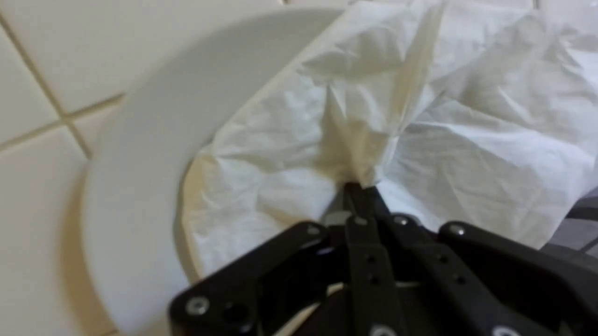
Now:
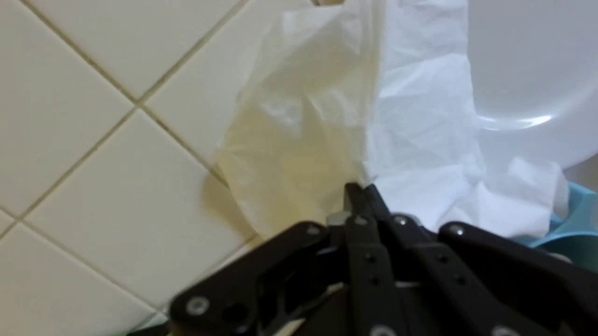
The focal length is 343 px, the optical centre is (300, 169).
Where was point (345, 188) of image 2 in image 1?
moved
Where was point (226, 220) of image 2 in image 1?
out of view
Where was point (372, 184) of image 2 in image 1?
moved
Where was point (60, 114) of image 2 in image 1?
out of view
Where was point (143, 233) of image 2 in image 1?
out of view
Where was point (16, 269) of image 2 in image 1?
out of view
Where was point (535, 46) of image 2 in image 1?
hidden
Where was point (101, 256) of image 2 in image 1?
out of view
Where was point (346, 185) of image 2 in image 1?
moved
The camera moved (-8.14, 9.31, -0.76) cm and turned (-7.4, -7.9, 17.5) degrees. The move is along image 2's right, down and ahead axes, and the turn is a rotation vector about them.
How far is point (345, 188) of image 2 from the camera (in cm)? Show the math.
In image 1: it moved, so can't triangulate
Depth by eye: about 16.3 cm
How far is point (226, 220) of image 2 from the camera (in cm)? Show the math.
In image 1: out of view, so can't triangulate
Depth by eye: about 23.2 cm
